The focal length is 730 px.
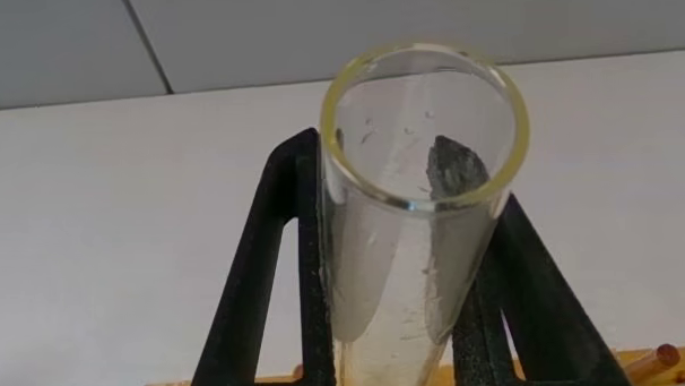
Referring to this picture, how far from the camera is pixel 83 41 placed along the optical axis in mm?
347

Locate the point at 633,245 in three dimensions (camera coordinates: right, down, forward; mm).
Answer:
(135, 24, 343)

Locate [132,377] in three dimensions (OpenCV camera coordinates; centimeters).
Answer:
(-9.5, 8.3, 32.7)

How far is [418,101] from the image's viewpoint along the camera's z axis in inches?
4.04

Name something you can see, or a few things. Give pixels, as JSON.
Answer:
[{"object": "tube", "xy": [400, 279]}]

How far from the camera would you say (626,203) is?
1.154 feet

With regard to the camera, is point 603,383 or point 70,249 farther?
point 70,249

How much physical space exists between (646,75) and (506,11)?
89 millimetres

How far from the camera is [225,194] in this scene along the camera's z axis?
0.365m

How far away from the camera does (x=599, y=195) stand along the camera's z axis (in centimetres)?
35.4

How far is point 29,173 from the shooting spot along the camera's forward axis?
0.377 metres

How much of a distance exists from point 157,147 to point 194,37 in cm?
6.4

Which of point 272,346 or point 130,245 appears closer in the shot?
point 272,346

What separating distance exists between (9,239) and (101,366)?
86mm

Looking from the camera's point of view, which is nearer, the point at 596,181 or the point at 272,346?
the point at 272,346

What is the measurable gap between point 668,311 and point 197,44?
25.1 centimetres

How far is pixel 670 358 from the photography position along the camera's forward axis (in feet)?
0.805

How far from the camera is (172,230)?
0.358 metres
